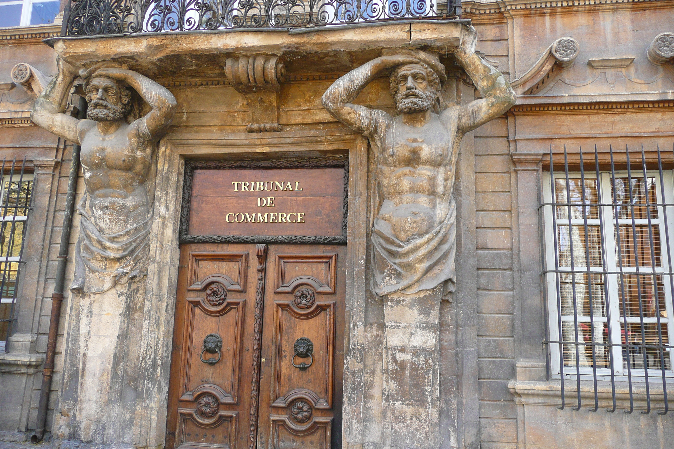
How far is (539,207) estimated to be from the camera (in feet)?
14.9

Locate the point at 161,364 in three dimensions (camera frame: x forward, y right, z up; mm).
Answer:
(4617, -1697, -1360)

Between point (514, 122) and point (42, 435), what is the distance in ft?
18.7

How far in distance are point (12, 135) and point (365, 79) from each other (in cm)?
425

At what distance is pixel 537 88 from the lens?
477 cm

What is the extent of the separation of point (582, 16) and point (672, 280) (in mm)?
2747

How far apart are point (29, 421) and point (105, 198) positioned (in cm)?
246

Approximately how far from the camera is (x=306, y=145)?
4.88 meters

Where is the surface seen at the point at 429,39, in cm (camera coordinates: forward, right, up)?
(428, 83, 166)

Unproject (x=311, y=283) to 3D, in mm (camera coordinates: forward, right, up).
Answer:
(4738, -257, -582)

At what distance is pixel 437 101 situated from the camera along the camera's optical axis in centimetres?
461

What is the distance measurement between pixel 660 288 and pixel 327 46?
388cm

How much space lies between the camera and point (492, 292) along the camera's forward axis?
449 cm

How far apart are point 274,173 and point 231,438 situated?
2.68 m

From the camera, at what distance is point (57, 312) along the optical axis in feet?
16.4

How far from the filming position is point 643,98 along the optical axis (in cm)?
455

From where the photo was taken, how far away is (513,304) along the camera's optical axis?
4441 mm

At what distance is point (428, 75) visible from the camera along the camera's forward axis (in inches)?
171
